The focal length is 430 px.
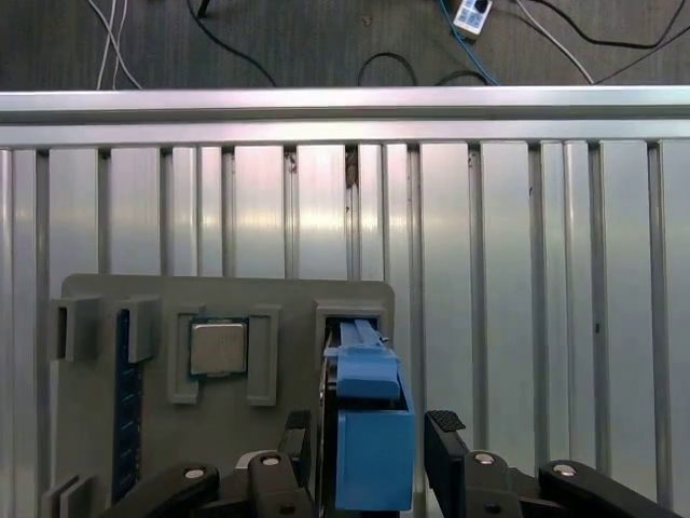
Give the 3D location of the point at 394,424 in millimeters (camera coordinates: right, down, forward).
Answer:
(14, 43, 115)

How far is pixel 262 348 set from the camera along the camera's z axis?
256 mm

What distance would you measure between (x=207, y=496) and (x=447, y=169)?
0.770ft

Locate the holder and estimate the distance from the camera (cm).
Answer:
[226, 297], 26.3 cm

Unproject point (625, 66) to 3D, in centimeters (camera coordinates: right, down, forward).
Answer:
(77.6, -54.0, 115.7)

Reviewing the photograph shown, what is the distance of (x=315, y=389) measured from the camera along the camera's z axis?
0.854 ft

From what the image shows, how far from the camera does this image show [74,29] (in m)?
1.133

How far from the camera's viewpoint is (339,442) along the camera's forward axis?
0.370 feet

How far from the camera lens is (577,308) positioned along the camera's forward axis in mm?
278

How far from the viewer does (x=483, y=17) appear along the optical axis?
1.122 meters

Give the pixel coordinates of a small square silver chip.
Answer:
[218, 348]

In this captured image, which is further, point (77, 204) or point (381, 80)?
point (381, 80)

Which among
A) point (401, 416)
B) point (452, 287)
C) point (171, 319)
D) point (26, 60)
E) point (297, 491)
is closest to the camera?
point (297, 491)

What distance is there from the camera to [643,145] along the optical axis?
0.280 meters

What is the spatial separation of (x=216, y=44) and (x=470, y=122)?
1071 millimetres

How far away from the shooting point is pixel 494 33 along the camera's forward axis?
1141mm

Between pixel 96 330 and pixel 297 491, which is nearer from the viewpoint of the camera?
pixel 297 491

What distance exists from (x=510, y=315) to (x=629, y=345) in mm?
81

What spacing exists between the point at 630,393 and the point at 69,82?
4.511 ft

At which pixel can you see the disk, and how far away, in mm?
(372,379), 114 mm
